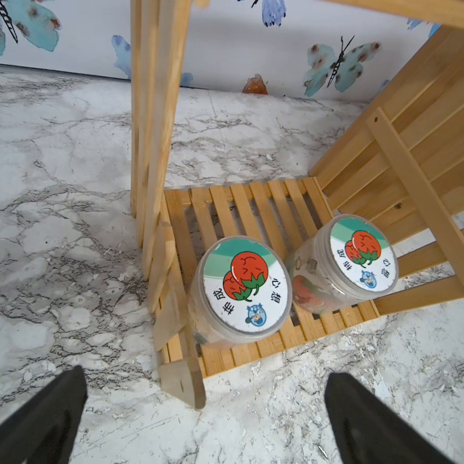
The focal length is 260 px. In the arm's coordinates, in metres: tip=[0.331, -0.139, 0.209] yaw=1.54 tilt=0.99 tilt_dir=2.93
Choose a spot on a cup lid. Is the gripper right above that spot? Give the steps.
Cup lid: at (246, 277)
Going straight down, the gripper lands at: (189, 384)
Error right in the image ≈ 0.058 m
Error up in the image ≈ 0.074 m
Image right, in the arm's axes = (cos(yaw), sin(yaw)) = (cos(1.54), sin(1.54)) = (0.031, 1.000)
Image up, in the arm's axes = (-sin(yaw), cos(yaw)) = (-1.000, 0.031)
Move = error right * image right + error up * image up = 0.058 * (0.031, 1.000) + 0.074 * (-1.000, 0.031) = (-0.072, 0.060) m
New position = tip + move = (0.331, -0.139) + (-0.072, 0.060) = (0.259, -0.079) m
Length of the move = sqrt((-0.072)^2 + 0.060^2) = 0.094 m
Lined up (within 0.02 m)? 0.094 >= 0.02, so no
